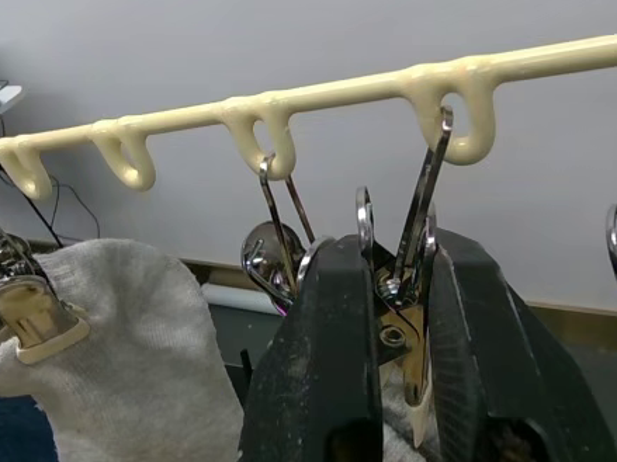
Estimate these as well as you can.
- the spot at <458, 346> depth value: 72 mm
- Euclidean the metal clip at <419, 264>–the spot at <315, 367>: 36 mm
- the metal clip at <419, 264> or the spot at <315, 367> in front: The spot at <315, 367>
